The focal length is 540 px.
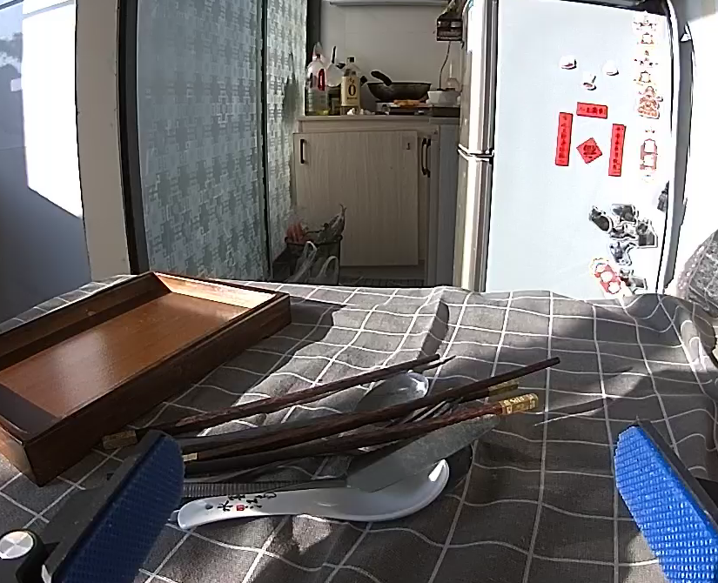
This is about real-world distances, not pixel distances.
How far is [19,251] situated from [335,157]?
1.560 metres

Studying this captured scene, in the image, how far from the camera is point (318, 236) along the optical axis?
206.6cm

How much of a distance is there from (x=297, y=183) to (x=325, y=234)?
36.5 cm

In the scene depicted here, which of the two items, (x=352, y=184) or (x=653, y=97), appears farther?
(x=352, y=184)

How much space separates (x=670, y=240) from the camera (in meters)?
0.910

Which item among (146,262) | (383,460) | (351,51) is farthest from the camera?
(351,51)

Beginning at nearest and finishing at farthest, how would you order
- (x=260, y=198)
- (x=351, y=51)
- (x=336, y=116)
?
(x=260, y=198)
(x=336, y=116)
(x=351, y=51)

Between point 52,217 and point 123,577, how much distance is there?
89.3cm

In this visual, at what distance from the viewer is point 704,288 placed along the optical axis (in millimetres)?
464

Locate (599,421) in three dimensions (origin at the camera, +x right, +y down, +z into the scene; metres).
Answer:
(0.151, 0.084, 0.308)

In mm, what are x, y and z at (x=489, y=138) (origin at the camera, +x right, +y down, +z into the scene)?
(230, -271, 902)

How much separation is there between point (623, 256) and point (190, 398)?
0.858m

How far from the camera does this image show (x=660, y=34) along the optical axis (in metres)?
0.781

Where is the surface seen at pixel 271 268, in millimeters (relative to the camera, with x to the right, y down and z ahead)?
(-335, -87, 2041)

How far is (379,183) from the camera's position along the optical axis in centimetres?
223.1

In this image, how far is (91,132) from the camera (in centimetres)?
79.5

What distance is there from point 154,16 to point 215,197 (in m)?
0.584

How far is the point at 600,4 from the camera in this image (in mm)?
795

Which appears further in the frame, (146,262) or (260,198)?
(260,198)

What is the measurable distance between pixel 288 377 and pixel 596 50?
2.651 feet

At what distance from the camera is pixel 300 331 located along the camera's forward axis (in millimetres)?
463

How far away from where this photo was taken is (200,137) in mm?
1333

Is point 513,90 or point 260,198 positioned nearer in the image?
point 513,90
